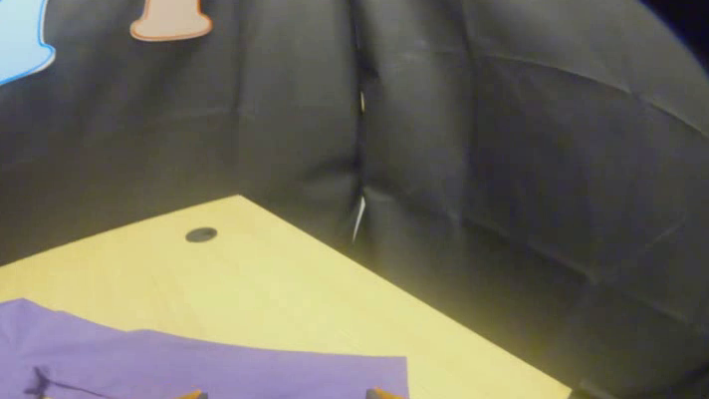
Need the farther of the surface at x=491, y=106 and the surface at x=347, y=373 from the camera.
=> the surface at x=491, y=106
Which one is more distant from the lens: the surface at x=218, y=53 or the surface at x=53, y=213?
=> the surface at x=218, y=53
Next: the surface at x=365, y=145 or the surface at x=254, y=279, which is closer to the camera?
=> the surface at x=254, y=279
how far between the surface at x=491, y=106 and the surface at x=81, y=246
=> 30.2 inches
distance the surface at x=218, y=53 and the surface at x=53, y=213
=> 18.2 inches
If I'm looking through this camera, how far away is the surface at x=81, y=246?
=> 15.8 inches
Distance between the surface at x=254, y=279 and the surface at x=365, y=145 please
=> 16.6 inches
